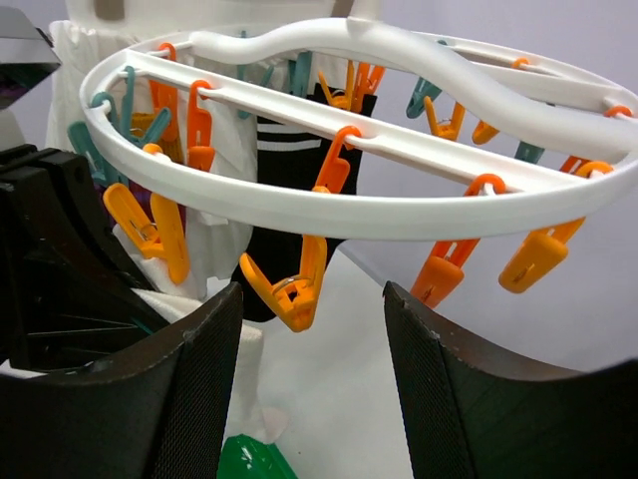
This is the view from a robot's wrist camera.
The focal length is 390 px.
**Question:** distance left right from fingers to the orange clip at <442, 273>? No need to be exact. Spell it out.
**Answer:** Five centimetres to the right.

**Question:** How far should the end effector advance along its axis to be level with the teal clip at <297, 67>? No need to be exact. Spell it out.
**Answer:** Twenty-nine centimetres.

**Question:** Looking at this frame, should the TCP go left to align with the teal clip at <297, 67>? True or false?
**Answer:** True.

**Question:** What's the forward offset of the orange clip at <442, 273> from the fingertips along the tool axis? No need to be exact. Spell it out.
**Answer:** One centimetre.

